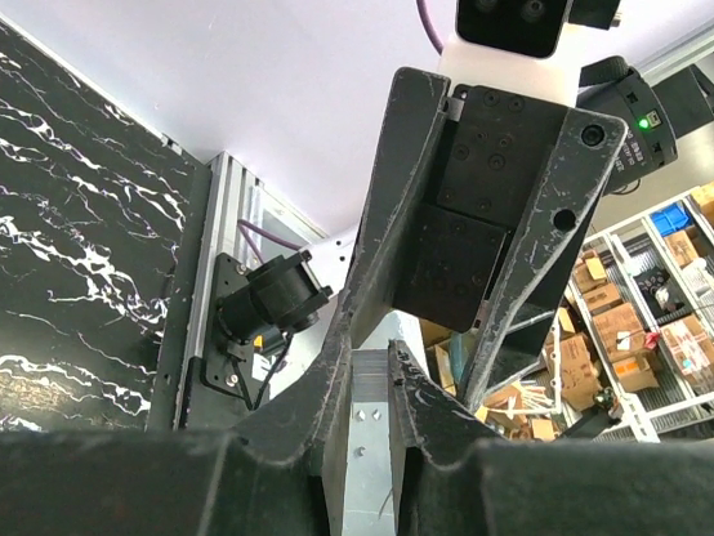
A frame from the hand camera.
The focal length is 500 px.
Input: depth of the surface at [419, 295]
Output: 0.223 m.
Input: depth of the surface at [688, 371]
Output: 3.592 m.
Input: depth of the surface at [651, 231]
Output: 4.027 m.
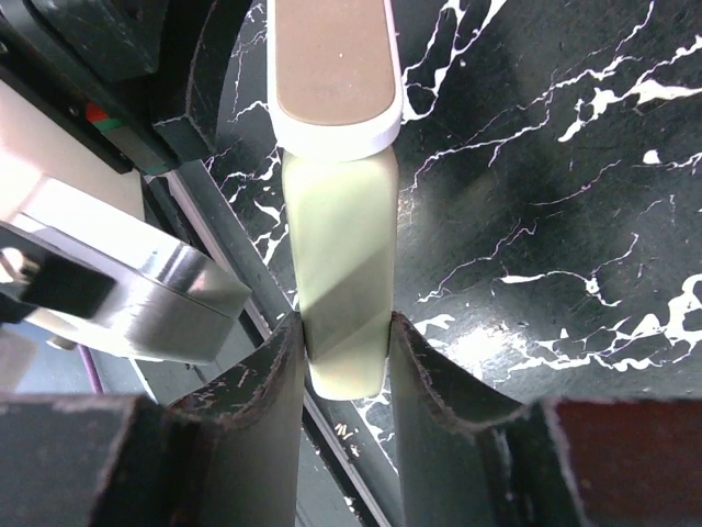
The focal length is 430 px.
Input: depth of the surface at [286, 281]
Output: 0.272 m.
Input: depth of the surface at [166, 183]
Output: 0.310 m.
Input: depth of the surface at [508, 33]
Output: 0.193 m.
